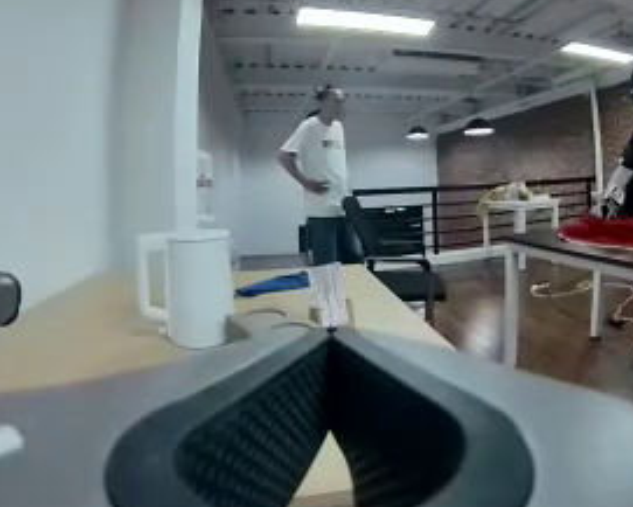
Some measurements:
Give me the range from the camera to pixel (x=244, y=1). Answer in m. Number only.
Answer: 2.90
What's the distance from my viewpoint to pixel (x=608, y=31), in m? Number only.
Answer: 2.95
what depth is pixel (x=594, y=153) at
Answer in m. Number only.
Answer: 4.04
